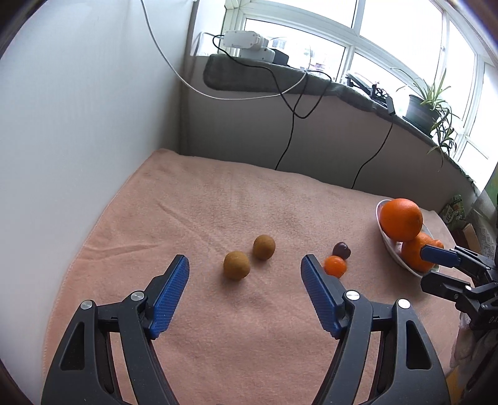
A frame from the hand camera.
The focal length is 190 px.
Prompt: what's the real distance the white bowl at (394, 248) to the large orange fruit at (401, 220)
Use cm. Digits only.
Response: 7.9

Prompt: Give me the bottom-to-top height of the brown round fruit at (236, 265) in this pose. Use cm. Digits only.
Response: 2.3

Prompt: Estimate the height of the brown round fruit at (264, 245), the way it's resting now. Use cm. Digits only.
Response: 1.7

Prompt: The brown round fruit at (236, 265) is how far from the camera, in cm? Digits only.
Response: 17.0

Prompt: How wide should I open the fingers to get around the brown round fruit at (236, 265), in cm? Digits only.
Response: 2.5

